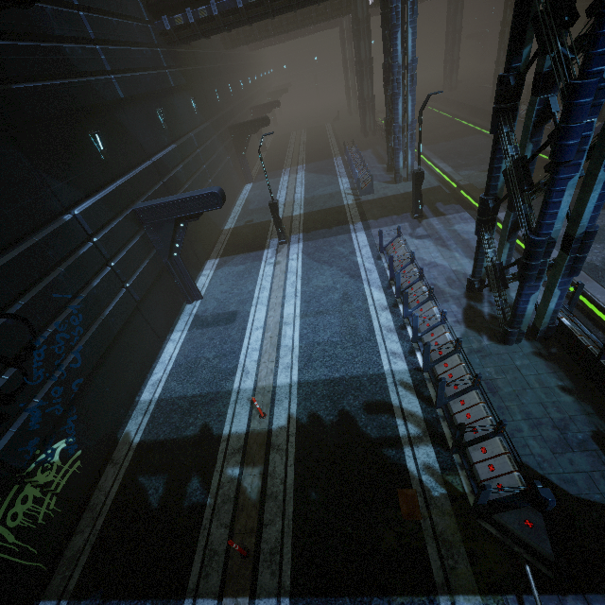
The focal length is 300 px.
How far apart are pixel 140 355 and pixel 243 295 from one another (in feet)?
16.6

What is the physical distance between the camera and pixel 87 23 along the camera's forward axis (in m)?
11.1

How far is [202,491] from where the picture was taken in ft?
25.8

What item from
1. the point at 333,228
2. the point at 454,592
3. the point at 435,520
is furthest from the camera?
the point at 333,228

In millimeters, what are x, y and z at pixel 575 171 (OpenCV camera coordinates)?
(5448, -2615, 6043)

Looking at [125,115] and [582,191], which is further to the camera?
[125,115]

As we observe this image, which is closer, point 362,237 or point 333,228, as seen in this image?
point 362,237

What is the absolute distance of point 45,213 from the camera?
8.52 meters

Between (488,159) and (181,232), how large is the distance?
2395 centimetres

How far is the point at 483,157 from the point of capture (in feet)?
79.3

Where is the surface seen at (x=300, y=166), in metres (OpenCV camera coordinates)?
(-0.23, -13.21, 29.45)

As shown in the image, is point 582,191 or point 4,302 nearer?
point 582,191

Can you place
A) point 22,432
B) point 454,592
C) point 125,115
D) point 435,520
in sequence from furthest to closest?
point 125,115
point 22,432
point 435,520
point 454,592

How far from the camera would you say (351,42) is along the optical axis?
39.0 meters

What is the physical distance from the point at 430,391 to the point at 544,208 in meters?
5.27

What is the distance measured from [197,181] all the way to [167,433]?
14.5 metres

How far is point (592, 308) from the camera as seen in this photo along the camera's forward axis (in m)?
10.7

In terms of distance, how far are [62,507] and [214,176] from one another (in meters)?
19.3

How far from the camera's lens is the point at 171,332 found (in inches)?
528

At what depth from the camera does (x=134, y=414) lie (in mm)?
10305

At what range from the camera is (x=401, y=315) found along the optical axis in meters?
11.2

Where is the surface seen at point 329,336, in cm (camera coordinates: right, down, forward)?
(99, 124, 1117)

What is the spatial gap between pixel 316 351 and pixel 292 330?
1.53m
